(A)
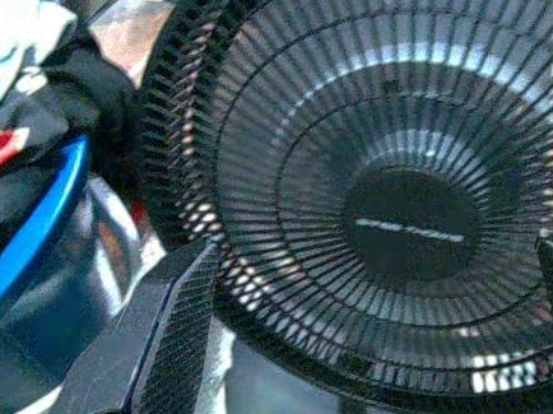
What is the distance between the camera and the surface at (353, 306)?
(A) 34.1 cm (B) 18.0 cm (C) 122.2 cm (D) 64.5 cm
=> (A)
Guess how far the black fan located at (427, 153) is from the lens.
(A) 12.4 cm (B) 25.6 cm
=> (B)
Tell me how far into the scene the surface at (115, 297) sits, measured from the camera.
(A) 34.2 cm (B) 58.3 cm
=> (A)
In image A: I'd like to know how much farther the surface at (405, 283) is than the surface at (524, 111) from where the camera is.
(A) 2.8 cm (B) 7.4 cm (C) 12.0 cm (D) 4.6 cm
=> (B)
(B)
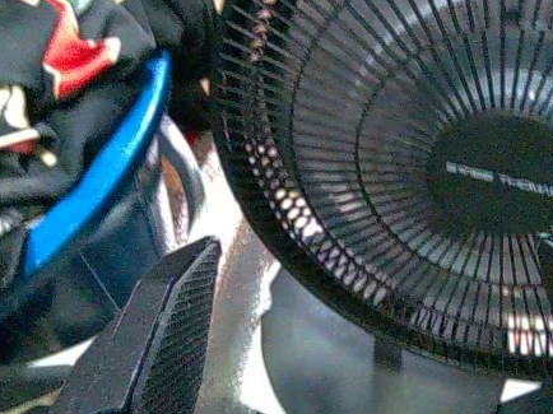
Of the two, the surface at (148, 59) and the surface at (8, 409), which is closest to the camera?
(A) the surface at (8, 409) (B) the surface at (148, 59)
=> (A)
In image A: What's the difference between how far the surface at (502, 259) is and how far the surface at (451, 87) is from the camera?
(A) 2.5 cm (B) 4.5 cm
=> (B)
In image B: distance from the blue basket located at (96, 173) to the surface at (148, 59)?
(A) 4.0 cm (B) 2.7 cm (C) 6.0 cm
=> (C)
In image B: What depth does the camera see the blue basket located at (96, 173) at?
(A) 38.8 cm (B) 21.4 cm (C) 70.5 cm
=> (B)
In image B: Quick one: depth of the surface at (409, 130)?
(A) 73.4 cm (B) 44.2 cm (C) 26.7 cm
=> (C)
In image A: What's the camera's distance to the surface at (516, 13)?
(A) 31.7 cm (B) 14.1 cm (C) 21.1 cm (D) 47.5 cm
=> (C)
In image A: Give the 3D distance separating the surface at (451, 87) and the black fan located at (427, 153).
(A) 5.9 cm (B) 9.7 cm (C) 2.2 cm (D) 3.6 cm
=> (D)
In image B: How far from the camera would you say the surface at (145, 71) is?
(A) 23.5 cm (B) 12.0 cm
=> (A)
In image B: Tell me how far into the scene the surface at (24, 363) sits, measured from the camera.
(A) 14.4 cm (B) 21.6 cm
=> (B)
